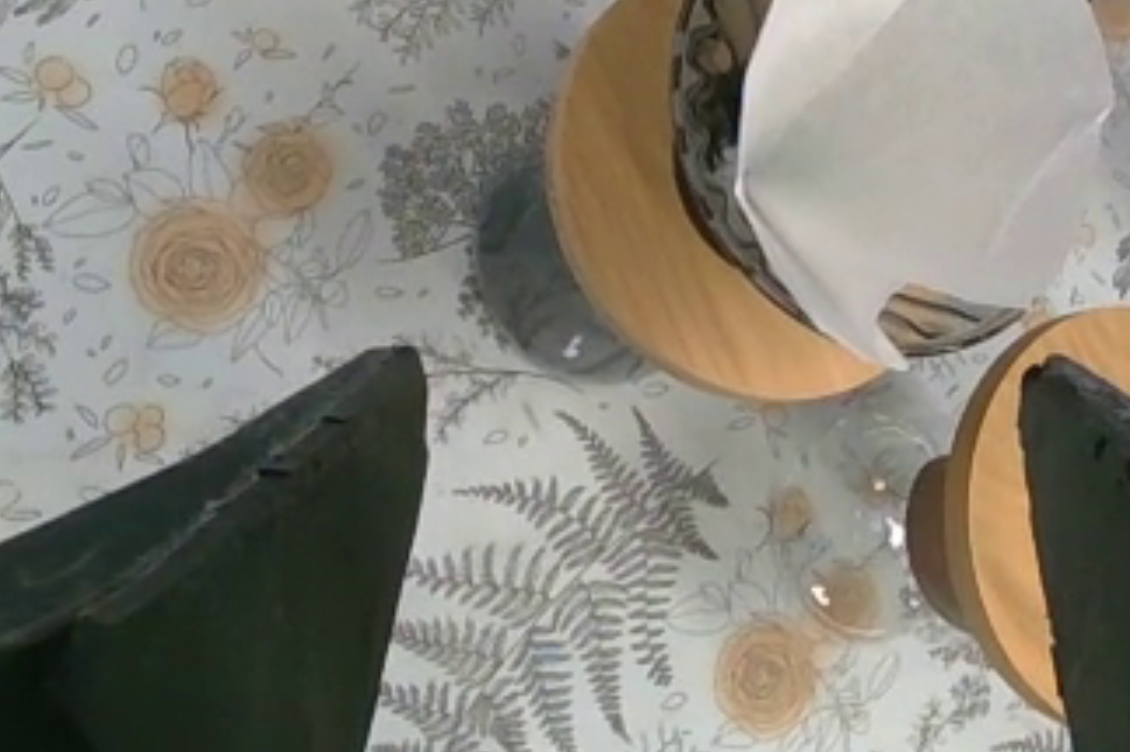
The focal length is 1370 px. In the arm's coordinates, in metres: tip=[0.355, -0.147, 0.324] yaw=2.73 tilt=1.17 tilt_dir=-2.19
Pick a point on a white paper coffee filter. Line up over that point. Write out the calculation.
White paper coffee filter: pixel (925, 89)
Where the gripper would land: (280, 502)
Offset right in the picture ~ 0.090 m
Offset up in the picture ~ 0.079 m
Picture right, in the arm's axes = (cos(yaw), sin(yaw)) = (cos(2.73), sin(2.73)) = (-0.916, 0.400)
Picture up, in the arm's axes = (-sin(yaw), cos(yaw)) = (-0.400, -0.916)
Move = offset right * picture right + offset up * picture up = 0.090 * (-0.916, 0.400) + 0.079 * (-0.400, -0.916) = (-0.114, -0.036) m
Target = tip + move = (0.355, -0.147) + (-0.114, -0.036) = (0.241, -0.183) m
Distance to move = sqrt((-0.114)**2 + (-0.036)**2) = 0.120 m
Lined up before moving (within 0.02 m)? 0.120 >= 0.02, so no
